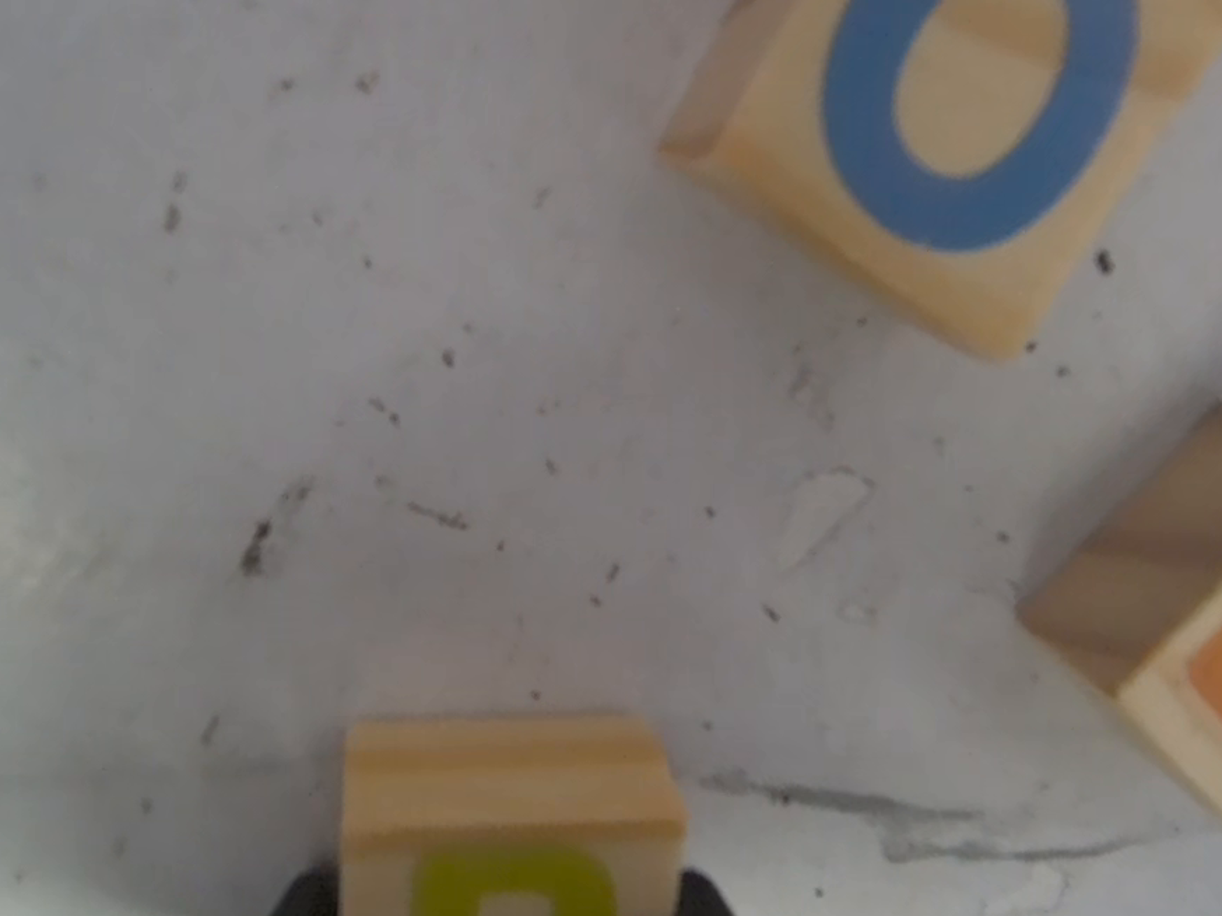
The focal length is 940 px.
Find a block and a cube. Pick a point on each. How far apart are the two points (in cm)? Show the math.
Block: pixel (966, 41), depth ≈ 6.7 cm
Cube: pixel (509, 856), depth ≈ 8.0 cm
Offset in the image plane ≈ 6.9 cm
Depth offset = 8.0 − 6.7 = 1.3 cm
Straight-line distance = √(offset in the image plane² + depth offset²) = √(6.9² + 1.3²) = 7.0 cm
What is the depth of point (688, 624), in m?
0.094
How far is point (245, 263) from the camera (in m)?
0.078
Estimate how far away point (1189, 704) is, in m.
0.087
